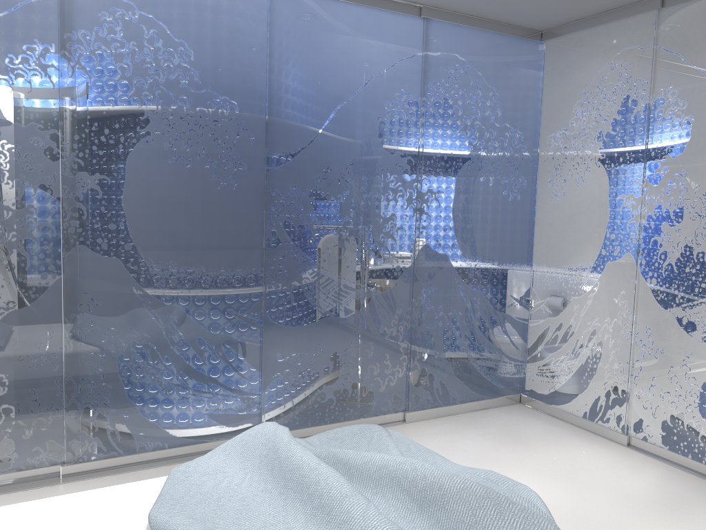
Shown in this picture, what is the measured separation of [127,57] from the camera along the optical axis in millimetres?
3133

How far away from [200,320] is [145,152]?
38.0 inches

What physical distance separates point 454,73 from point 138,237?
229 cm

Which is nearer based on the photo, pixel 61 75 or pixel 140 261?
pixel 61 75

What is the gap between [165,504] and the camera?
2.00m

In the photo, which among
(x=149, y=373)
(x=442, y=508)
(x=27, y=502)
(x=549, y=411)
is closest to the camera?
(x=442, y=508)

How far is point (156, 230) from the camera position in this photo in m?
3.29

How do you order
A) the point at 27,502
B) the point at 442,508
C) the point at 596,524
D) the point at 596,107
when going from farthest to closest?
the point at 596,107, the point at 596,524, the point at 27,502, the point at 442,508

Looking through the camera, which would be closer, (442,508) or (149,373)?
(442,508)

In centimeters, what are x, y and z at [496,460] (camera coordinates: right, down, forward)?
(84, 115, 359)

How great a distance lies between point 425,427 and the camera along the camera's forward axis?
4.10m

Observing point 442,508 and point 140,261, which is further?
point 140,261

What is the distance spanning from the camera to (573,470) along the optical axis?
11.5 feet

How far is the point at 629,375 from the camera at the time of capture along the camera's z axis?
3838 mm

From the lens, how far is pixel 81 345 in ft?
10.4

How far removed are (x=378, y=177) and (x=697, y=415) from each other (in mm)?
2325

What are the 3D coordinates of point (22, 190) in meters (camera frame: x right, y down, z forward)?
(-1.61, -0.36, 2.99)

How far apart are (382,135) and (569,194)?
1392 mm

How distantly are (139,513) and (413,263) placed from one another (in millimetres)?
2482

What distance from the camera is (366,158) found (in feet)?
12.6

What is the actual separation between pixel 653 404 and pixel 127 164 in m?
3.34

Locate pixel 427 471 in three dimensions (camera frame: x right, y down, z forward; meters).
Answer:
(0.25, 0.70, 2.06)

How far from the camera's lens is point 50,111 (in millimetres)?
3011
